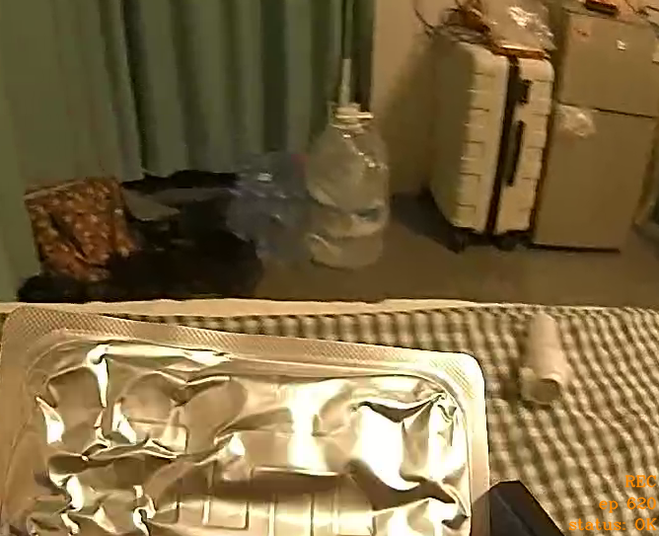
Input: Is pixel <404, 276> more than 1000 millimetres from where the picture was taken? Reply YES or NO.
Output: YES
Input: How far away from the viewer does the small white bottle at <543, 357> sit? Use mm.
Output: 544 millimetres
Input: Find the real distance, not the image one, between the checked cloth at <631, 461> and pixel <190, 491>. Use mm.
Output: 507 millimetres
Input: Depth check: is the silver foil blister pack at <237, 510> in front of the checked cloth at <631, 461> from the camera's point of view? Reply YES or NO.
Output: YES
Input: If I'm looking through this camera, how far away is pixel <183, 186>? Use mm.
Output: 2236 millimetres
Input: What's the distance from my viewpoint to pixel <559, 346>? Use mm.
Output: 568 millimetres
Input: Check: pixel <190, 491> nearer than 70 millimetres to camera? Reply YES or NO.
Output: NO
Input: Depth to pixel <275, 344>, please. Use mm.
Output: 117 millimetres
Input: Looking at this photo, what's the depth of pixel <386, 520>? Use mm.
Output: 101 millimetres
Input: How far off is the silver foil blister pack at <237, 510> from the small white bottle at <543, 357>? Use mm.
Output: 498 millimetres
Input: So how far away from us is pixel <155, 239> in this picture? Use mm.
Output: 1722 millimetres
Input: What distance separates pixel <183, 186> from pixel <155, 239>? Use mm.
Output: 564 millimetres
